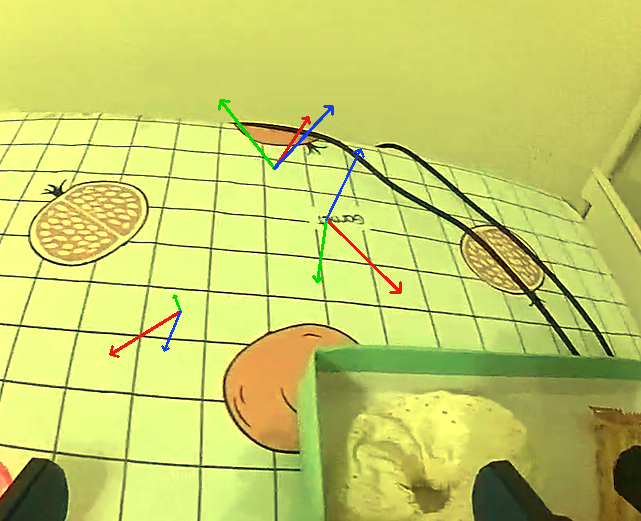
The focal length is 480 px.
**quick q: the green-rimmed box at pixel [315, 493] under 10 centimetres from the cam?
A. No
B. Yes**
A

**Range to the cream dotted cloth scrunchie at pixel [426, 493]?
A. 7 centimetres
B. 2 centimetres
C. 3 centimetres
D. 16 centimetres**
D

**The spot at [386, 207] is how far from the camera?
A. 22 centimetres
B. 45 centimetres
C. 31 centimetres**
C

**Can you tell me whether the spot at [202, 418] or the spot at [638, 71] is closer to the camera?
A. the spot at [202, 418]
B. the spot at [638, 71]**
A

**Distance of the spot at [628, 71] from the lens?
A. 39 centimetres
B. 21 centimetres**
A

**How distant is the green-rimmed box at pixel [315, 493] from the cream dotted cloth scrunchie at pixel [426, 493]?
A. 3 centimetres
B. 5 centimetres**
B

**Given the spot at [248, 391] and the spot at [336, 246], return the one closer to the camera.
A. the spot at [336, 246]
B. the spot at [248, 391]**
B

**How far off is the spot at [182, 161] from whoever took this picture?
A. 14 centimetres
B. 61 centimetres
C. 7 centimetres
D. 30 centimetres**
D

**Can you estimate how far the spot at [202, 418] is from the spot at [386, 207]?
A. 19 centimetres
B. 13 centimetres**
A

